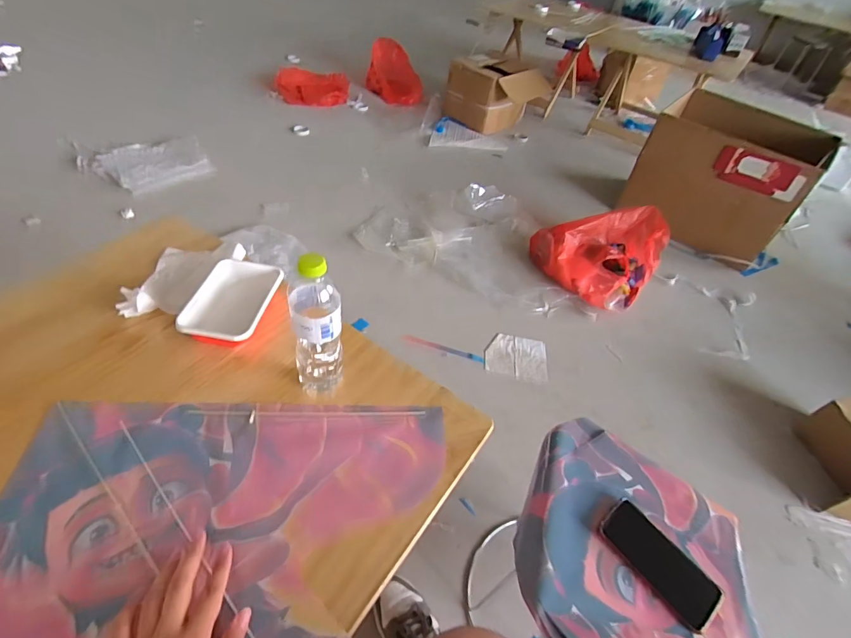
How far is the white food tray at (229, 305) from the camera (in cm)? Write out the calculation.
Endpoints: (176, 329), (282, 271)
True span ≈ 20.3 cm
Apparent span = √((282 - 176)² + (329 - 271)²) = 121 px
Focal length ≈ 430 px
Distance from the camera = focal length × true span / apparent span = 430 × 20.3 / 121 = 72.1 cm
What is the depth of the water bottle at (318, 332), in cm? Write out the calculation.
Endpoints: (308, 252), (326, 393)
True span ≈ 19.8 cm
Apparent span = √((326 - 308)² + (393 - 252)²) = 142 px
Distance from the camera = focal length × true span / apparent span = 430 × 19.8 / 142 = 60.0 cm
